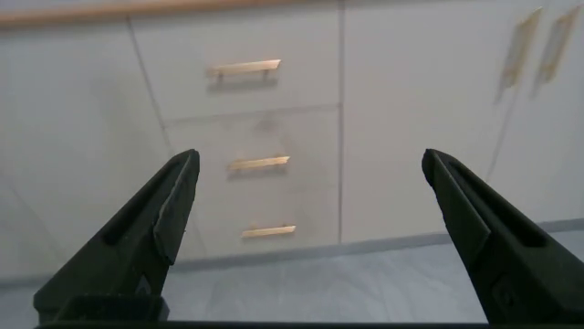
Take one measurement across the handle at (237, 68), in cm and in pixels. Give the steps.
Actual size ≈ 15.3 cm
Opposite edges: (207, 72), (279, 64)
Size in the image = √((279 - 207)² + (72 - 64)²) = 72 px
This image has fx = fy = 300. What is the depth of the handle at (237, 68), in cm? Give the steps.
Distance = focal length × actual size / size in the image = 300 × 15.3 / 72 = 63.8 cm
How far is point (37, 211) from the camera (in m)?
0.80
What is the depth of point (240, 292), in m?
0.93
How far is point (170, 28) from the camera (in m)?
0.57
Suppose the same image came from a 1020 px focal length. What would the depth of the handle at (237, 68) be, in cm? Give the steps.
Distance = focal length × actual size / size in the image = 1020 × 15.3 / 72 = 216.8 cm
